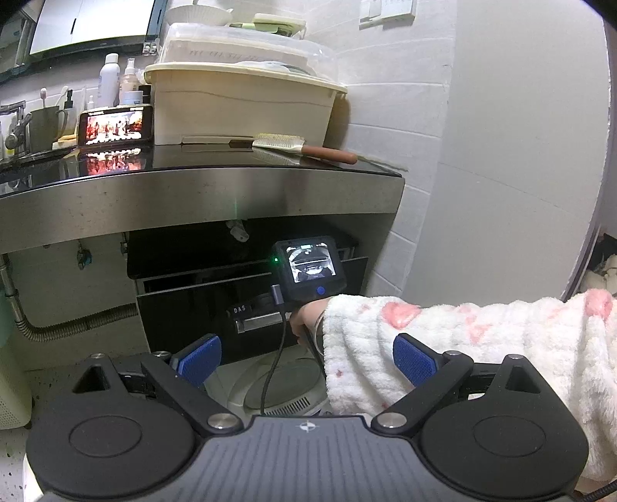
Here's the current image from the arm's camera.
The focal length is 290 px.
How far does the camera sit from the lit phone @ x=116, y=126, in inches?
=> The camera is 16.7 in from the lit phone @ x=116, y=126.
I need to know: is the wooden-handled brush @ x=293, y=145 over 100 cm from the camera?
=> nope
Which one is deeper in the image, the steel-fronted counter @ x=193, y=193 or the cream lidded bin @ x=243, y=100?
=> That would be the cream lidded bin.
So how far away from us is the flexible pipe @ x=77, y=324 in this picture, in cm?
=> The camera is 56.0 cm from the flexible pipe @ x=77, y=324.
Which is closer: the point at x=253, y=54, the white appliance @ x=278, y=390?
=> Pretty sure it's the point at x=253, y=54.
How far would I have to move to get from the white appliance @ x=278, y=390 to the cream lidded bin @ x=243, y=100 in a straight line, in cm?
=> Roughly 66.8 cm in a straight line.
